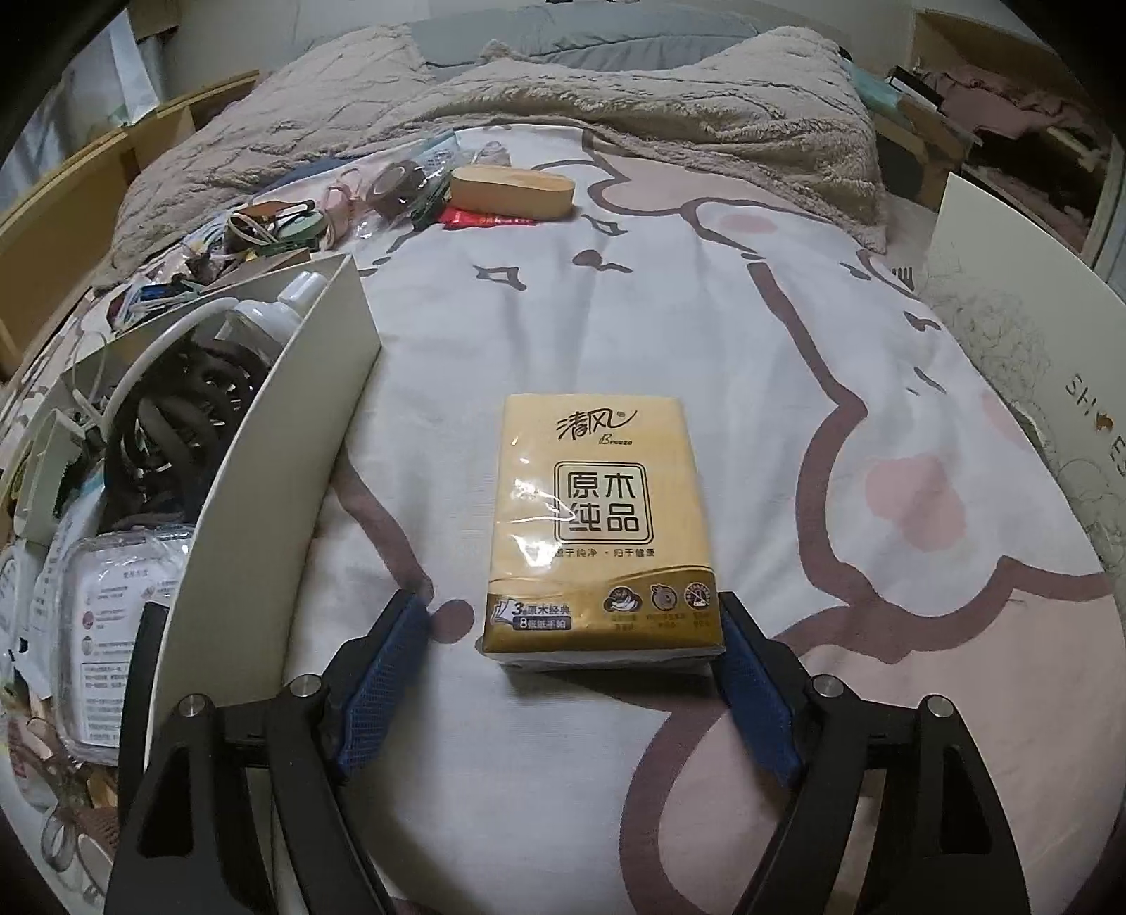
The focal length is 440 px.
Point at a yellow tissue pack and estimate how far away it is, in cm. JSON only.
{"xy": [599, 576], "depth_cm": 9.1}
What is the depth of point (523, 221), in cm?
24.8
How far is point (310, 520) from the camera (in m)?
0.124
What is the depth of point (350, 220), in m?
0.259
